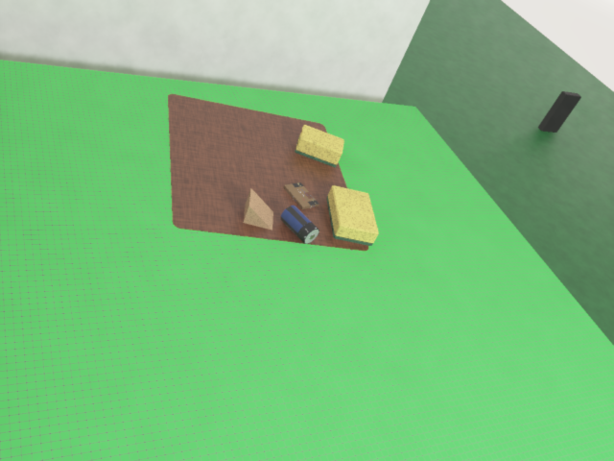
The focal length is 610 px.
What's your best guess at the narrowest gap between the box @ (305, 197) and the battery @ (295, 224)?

1.4 in.

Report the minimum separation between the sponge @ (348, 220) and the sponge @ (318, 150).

4.1 in.

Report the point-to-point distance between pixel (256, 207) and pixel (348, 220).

6.3 in.

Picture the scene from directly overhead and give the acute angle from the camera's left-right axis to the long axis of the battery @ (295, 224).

47 degrees.

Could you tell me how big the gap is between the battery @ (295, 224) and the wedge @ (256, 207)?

0.5 in.

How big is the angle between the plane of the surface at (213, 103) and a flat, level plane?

1 degree.

